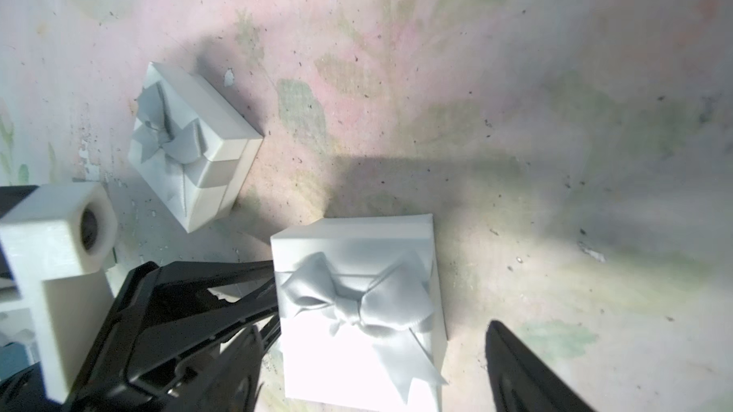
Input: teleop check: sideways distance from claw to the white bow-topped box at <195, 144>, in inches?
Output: 3.9 inches left, roughly.
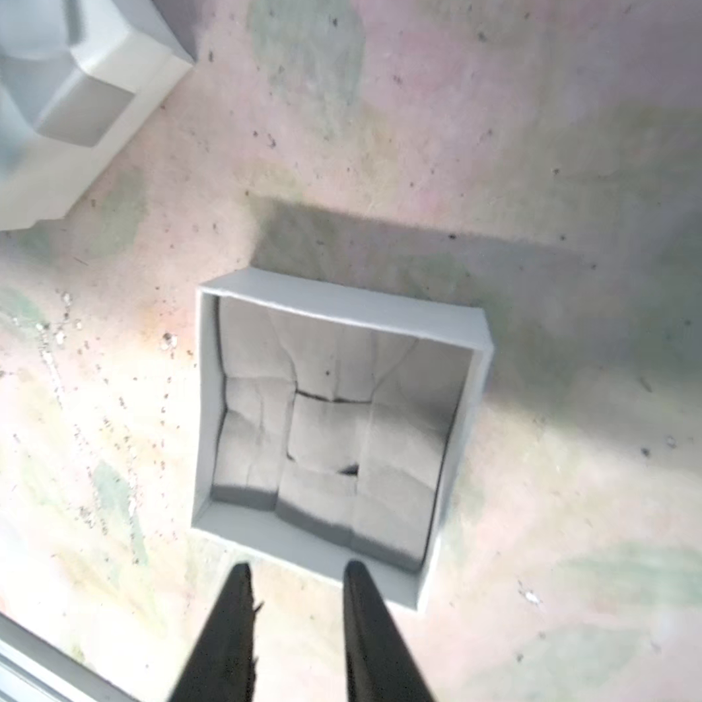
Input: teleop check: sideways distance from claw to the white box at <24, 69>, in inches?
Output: 2.5 inches left, roughly.
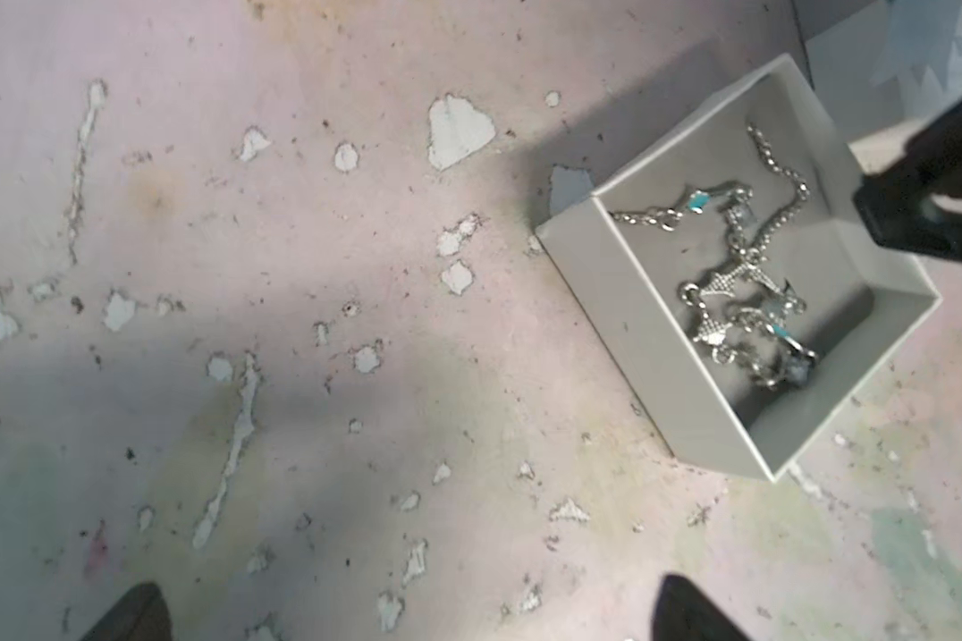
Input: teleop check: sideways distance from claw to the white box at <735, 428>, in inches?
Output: 2.9 inches right, roughly.
